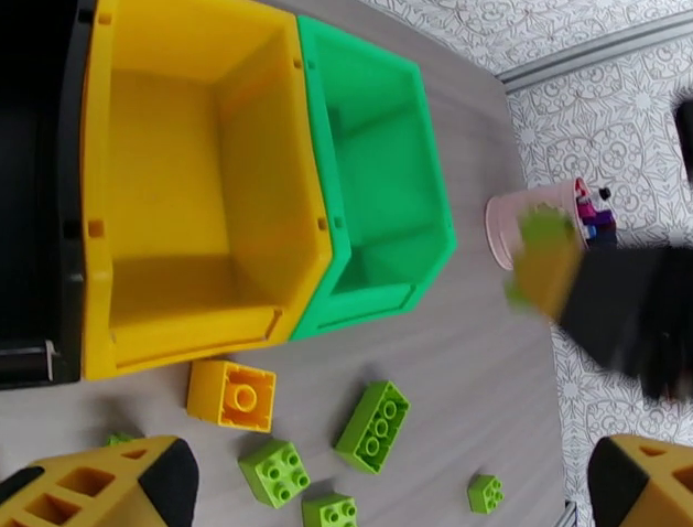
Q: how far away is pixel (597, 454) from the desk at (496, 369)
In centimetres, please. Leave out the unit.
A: 45.1
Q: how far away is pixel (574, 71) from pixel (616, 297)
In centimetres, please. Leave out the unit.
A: 62.5
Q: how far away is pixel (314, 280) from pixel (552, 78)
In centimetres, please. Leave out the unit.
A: 62.4
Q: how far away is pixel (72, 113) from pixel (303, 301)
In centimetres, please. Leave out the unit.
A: 14.8
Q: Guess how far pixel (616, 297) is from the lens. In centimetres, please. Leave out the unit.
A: 15.1
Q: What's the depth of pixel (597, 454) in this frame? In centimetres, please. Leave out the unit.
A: 8.7
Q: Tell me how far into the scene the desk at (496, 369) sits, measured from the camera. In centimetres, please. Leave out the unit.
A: 51.4
